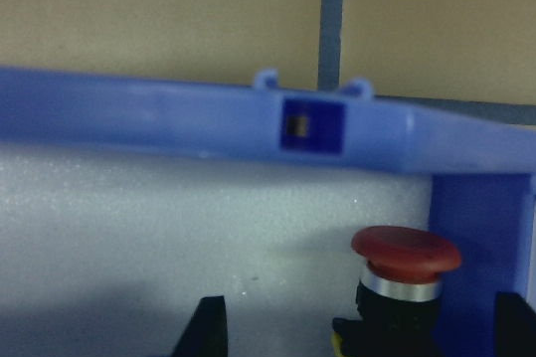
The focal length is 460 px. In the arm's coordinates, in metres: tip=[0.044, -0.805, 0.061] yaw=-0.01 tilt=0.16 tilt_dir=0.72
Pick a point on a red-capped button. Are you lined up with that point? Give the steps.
Red-capped button: pixel (406, 274)
Where the gripper would land: (350, 295)
Error right in the picture ≈ 0.017 m
Error up in the picture ≈ 0.012 m
Picture right, in the arm's axes = (cos(yaw), sin(yaw)) = (cos(-0.01), sin(-0.01)) = (1.000, -0.010)
Picture up, in the arm's axes = (-sin(yaw), cos(yaw)) = (0.010, 1.000)
Move = error right * picture right + error up * picture up = 0.017 * (1.000, -0.010) + 0.012 * (0.010, 1.000) = (0.017, 0.012) m
Goal = tip + move = (0.044, -0.805) + (0.017, 0.012) = (0.061, -0.793) m
Distance to move = sqrt(0.017^2 + 0.012^2) = 0.021 m
Lined up (within 0.02 m)? 0.021 >= 0.02, so no
